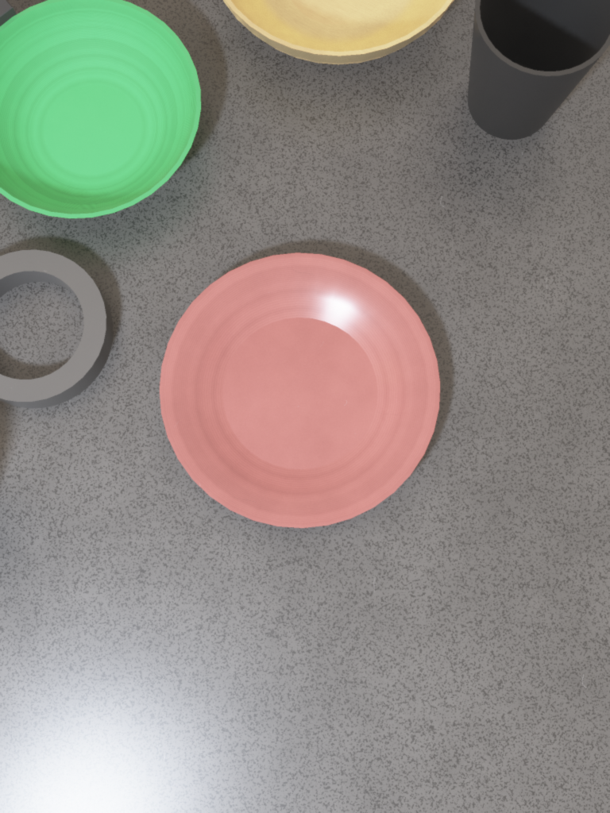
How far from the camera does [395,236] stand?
701mm

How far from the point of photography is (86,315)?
2.188 ft

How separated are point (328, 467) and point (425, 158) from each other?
0.236 meters

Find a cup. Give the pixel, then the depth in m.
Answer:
(534, 45), 0.699 m

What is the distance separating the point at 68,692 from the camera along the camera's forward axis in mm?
645

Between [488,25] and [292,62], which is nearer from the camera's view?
[488,25]

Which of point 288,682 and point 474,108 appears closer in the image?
point 288,682

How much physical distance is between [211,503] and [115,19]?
1.146 feet

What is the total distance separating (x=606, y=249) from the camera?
2.292 ft

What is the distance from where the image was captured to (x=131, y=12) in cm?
69.1

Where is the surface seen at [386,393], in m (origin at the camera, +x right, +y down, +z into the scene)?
(0.056, -0.009, 0.674)

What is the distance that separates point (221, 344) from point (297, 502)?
12.2 centimetres

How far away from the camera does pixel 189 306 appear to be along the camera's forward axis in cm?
66.9

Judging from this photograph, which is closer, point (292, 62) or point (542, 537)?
point (542, 537)

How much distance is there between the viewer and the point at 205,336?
674 millimetres

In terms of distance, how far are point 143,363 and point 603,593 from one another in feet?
1.142

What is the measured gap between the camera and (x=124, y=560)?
0.661 meters

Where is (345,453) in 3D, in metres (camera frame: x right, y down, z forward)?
(0.027, 0.032, 0.669)
